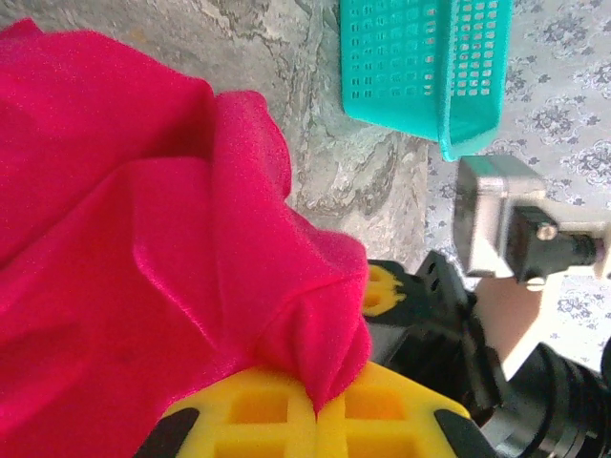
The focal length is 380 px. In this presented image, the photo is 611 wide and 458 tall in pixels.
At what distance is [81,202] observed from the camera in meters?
0.148

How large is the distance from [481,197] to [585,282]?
580mm

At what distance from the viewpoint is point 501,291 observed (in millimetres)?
157

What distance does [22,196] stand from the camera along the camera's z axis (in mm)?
140

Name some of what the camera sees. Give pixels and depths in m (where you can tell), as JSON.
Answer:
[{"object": "desk", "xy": [353, 162], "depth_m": 0.381}, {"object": "inside-out t-shirt", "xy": [144, 248]}]

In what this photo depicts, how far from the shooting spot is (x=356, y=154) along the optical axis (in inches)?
15.14

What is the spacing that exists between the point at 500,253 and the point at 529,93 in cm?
51.4

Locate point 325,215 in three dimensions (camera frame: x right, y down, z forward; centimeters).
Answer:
(1.4, -1.3, 34.9)

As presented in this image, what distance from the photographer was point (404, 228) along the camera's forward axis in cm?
53.6

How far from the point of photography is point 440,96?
265 millimetres

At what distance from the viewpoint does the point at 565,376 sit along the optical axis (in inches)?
6.48

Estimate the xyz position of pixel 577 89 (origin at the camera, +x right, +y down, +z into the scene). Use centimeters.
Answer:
(36.5, -19.2, 50.6)

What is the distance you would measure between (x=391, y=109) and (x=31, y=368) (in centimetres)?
28.1

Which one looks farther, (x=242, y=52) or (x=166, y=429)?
(x=242, y=52)

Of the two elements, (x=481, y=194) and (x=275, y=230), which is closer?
(x=275, y=230)

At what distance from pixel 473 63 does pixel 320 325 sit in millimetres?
485

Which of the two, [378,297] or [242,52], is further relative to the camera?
[242,52]

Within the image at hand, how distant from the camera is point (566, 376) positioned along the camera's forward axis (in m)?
0.166
